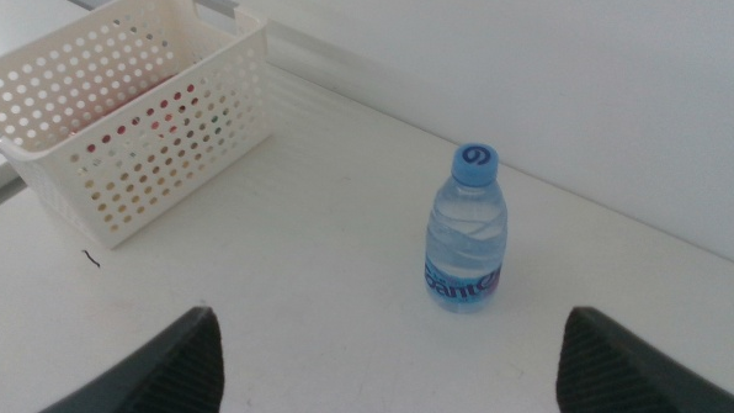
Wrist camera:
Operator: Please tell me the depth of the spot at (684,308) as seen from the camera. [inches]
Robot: Maybe 19.4 in.
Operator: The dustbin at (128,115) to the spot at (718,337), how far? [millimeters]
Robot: I'd say 532 mm.
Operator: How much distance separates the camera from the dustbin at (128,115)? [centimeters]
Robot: It's 47.6 cm away.
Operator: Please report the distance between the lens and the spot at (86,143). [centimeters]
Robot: It's roughly 45.6 cm from the lens.
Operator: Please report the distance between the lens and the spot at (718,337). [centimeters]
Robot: 47.2 cm.
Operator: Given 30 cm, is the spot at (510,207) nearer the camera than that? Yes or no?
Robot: No
